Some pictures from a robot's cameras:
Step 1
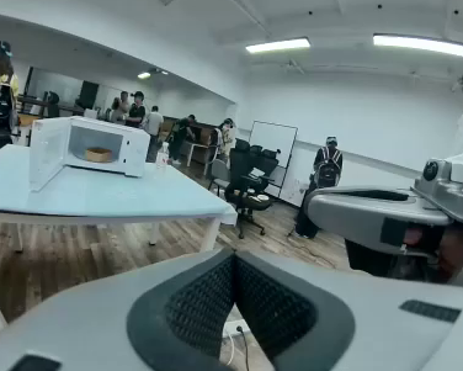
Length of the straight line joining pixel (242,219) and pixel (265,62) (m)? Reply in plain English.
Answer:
Just about 3.61 metres.
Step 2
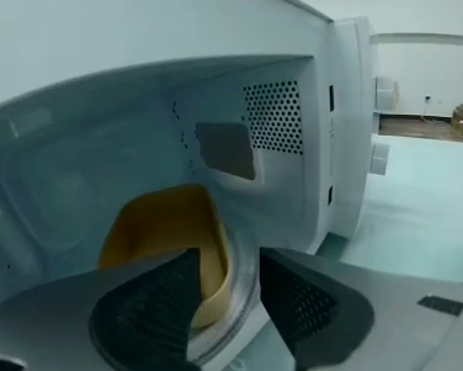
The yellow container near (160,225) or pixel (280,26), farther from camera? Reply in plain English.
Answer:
Farther: the yellow container near (160,225)
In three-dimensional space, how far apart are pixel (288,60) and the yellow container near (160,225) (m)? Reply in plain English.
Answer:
Somewhere around 0.24 metres.
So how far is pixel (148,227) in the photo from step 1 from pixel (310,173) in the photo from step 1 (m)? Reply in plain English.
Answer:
Close to 3.06 metres.
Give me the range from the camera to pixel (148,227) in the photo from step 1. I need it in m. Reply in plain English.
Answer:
Estimated at 1.92 metres.
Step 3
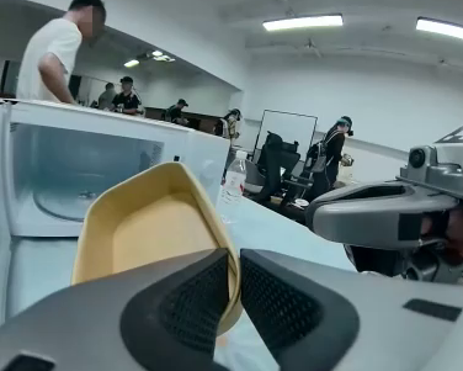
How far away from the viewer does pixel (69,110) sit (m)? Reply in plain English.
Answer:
I'd say 0.23 metres.
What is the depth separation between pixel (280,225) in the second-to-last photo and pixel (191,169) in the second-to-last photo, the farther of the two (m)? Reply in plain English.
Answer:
0.11 metres behind.
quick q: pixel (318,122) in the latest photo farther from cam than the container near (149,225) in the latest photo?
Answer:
Yep
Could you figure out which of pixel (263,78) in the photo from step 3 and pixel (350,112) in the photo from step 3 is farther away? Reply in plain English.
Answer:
Pixel (263,78) in the photo from step 3, I'd say.
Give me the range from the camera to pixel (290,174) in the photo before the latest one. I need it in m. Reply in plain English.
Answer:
Around 0.18 metres.
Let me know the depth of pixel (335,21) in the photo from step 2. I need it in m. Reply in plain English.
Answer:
0.11 metres.
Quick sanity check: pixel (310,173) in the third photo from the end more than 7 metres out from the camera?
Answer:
Nope
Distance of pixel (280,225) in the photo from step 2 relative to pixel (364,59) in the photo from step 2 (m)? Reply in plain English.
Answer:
They're about 0.19 metres apart.
